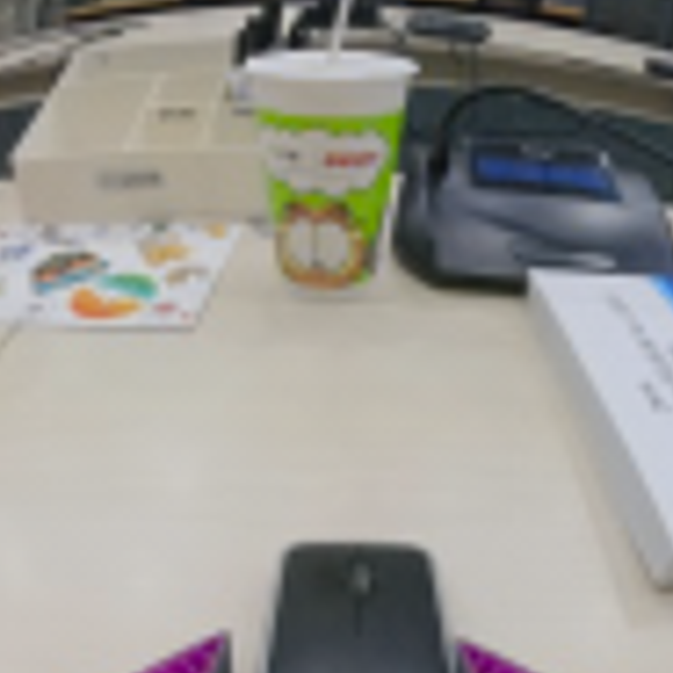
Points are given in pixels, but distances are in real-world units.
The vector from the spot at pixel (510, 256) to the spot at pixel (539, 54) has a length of 1.190 m.
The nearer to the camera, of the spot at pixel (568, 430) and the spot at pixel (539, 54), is the spot at pixel (568, 430).
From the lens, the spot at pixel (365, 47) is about 1.361 m away.
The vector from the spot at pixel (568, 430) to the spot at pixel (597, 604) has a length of 0.098 m.
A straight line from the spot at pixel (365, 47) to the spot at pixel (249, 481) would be 1.331 m long.
